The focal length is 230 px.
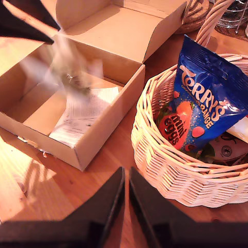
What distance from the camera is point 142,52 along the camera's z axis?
0.433m

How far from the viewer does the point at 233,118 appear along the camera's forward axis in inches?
9.46

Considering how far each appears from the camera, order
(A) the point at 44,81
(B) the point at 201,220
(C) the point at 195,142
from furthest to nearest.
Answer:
1. (A) the point at 44,81
2. (B) the point at 201,220
3. (C) the point at 195,142

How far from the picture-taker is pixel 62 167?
1.209 feet

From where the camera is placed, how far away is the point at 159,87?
312mm

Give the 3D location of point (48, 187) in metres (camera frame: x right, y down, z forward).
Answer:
(-0.113, 0.095, 0.350)

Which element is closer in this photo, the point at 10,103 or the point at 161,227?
the point at 161,227

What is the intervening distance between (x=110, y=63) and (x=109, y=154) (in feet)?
0.589

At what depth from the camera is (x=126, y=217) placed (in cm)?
32.1

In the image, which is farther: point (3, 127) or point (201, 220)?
point (3, 127)

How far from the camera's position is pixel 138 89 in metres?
0.430

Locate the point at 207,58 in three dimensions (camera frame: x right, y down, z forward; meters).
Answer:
(0.089, -0.069, 0.251)

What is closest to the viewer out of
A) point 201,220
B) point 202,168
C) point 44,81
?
point 202,168

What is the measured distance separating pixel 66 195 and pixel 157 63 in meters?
0.331

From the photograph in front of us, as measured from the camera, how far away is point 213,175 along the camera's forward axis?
230mm

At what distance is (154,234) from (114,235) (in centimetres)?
2.8

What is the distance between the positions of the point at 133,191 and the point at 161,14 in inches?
21.26

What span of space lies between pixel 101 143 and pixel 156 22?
30.7cm

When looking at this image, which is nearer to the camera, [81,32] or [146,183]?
[146,183]

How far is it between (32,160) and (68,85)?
0.171 meters

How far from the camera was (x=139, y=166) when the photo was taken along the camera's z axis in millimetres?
332

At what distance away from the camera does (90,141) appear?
0.333m

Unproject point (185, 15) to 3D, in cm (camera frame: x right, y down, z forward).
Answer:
(13.9, -24.5, 53.5)
